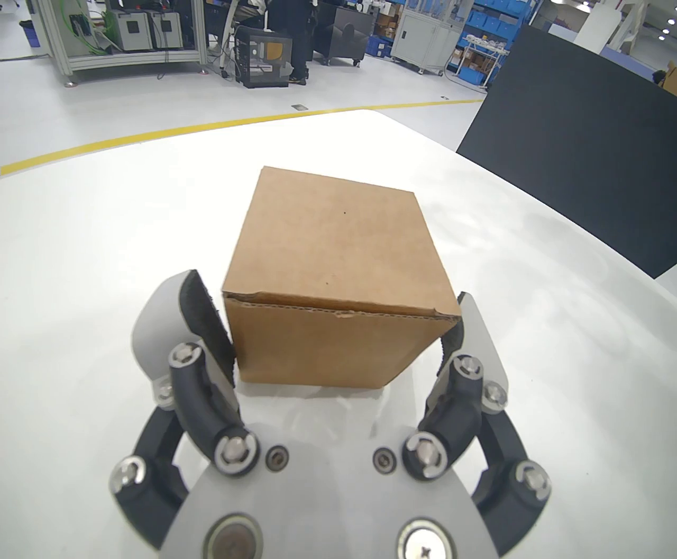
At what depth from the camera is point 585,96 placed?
591 mm

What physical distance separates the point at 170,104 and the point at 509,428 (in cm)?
250.4

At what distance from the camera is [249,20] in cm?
226.5

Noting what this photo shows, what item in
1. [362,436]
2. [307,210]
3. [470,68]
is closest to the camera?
[307,210]

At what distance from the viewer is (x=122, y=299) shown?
156 mm

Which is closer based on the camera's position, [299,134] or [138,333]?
[138,333]

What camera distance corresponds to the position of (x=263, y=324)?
0.088 meters

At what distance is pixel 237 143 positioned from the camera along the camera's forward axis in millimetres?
303

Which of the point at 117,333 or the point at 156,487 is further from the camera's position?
the point at 117,333

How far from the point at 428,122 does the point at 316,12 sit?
159.0 centimetres

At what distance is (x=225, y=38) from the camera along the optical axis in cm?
213.1

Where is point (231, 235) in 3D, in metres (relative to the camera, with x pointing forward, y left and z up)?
(0.208, 0.081, 0.038)

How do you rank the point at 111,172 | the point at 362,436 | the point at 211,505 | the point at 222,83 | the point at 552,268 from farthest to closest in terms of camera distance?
the point at 222,83 → the point at 552,268 → the point at 111,172 → the point at 362,436 → the point at 211,505

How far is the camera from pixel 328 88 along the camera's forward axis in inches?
108.24

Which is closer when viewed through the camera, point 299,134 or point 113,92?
point 299,134

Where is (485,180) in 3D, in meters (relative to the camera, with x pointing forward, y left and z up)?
(0.369, -0.232, 0.151)

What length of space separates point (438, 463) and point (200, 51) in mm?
3283

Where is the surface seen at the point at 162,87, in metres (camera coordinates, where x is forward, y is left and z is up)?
(1.949, 1.381, 1.601)

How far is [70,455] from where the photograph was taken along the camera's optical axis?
0.103 metres

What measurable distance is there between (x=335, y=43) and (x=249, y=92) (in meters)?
2.044

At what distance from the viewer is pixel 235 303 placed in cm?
7.8

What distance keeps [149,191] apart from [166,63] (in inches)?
130.29

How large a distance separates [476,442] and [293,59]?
3373 millimetres
